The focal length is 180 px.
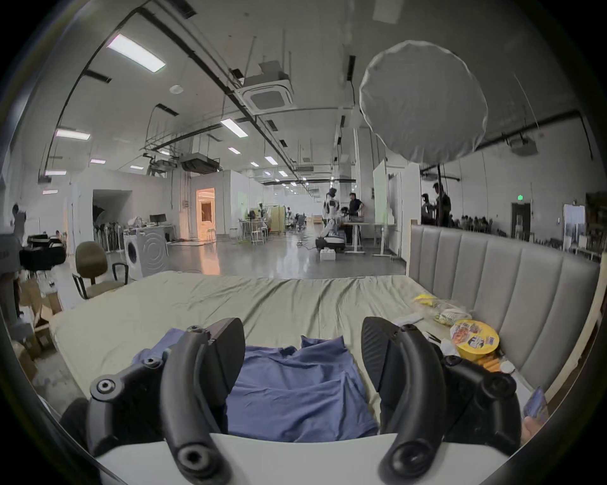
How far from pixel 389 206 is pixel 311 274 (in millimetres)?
2351

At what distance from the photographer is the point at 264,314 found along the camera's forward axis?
27.99 inches

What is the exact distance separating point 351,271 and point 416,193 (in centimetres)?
163.5

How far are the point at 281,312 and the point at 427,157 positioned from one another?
128.9 cm

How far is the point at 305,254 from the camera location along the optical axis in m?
4.196

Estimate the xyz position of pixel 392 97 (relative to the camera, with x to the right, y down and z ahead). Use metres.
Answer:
(0.534, -0.877, 0.756)

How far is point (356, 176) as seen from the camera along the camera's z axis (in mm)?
5735

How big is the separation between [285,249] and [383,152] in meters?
4.657

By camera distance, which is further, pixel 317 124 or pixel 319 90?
pixel 317 124

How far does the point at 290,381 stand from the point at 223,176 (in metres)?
7.896

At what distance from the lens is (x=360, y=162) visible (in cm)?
549.6

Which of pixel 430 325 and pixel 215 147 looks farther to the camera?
pixel 215 147

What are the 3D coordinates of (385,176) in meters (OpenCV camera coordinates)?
(1.823, -1.468, 3.552)

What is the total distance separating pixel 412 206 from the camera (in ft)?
8.398

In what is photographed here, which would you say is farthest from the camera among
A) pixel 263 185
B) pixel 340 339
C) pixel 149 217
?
pixel 263 185

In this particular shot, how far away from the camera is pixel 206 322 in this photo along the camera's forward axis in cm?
60.1

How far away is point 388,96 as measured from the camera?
768 millimetres

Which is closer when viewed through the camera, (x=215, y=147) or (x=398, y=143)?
(x=398, y=143)

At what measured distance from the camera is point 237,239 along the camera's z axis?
6.718m

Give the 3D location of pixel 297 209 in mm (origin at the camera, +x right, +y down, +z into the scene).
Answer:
(-244, -1408, 7515)

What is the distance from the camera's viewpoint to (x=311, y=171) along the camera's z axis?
24.793ft

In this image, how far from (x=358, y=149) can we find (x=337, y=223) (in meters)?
3.178

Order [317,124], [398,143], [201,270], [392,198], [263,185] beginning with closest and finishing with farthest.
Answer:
[398,143] → [201,270] → [392,198] → [317,124] → [263,185]
